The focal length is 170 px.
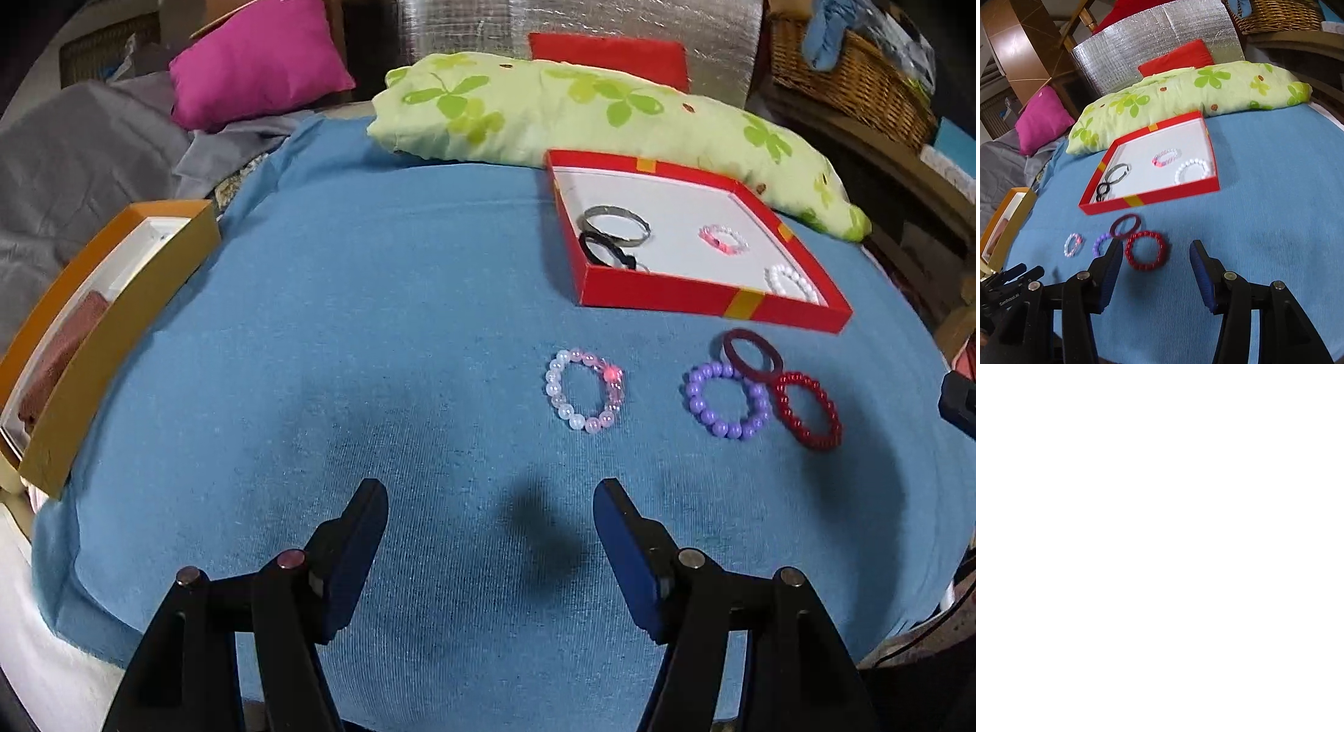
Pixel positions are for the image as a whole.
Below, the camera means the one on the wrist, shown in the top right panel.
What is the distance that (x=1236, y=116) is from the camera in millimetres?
400

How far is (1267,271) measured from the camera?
0.462 feet

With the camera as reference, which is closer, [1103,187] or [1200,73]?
[1103,187]

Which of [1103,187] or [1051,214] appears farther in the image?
[1051,214]

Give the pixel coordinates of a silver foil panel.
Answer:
(1157, 36)

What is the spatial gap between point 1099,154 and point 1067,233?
1.056ft

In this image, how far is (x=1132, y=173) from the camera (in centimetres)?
37.0

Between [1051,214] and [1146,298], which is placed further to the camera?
[1051,214]

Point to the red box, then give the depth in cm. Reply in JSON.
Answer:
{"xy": [1151, 197], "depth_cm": 27.1}

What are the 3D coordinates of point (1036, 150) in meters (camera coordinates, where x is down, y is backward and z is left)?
(-0.200, -0.779, 0.709)

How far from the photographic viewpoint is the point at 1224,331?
0.040 m

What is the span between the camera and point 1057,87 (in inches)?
31.31

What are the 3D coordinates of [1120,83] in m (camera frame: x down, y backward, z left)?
(-0.659, -0.979, 0.261)

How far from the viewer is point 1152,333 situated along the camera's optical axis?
0.448 feet

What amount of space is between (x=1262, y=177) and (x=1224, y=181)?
0.061 meters

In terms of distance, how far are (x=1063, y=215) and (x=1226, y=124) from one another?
459 millimetres

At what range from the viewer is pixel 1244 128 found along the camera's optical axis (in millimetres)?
349

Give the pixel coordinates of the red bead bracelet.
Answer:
(1147, 249)

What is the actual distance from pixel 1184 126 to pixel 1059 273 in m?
0.442

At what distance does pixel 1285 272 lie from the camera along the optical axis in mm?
129
